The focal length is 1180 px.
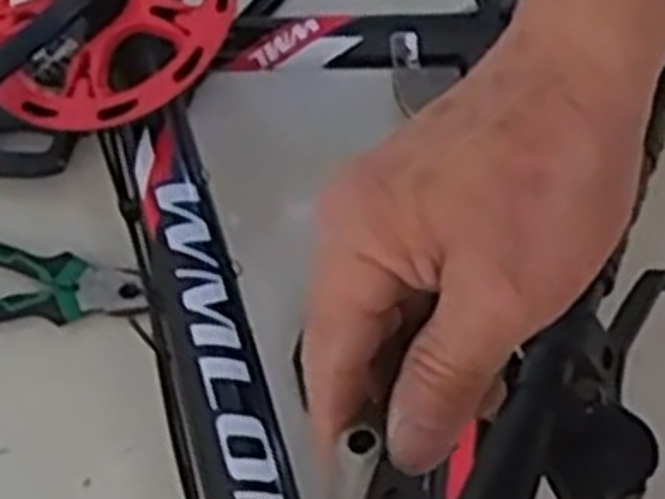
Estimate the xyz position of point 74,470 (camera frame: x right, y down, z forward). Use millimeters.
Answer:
(-161, 139, 737)

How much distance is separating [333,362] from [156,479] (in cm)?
41.6

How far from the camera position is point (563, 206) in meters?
0.310

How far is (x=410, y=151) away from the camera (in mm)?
322

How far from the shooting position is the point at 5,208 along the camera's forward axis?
796 millimetres

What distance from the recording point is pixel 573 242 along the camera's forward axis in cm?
31.3

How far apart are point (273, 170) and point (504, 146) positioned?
49.7 centimetres

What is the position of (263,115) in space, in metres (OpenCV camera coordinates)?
(-0.045, -0.088, 0.786)

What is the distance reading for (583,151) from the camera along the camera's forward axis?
12.13 inches

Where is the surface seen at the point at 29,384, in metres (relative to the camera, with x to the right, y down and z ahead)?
(-0.192, 0.087, 0.754)

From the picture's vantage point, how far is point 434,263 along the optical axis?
1.060 ft

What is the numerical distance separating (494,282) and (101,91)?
1.334 ft

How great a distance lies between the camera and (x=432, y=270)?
326 millimetres

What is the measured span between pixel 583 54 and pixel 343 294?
93 millimetres

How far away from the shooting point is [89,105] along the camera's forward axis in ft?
2.196

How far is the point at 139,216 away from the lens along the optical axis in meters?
0.692

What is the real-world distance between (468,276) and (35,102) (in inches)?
16.77
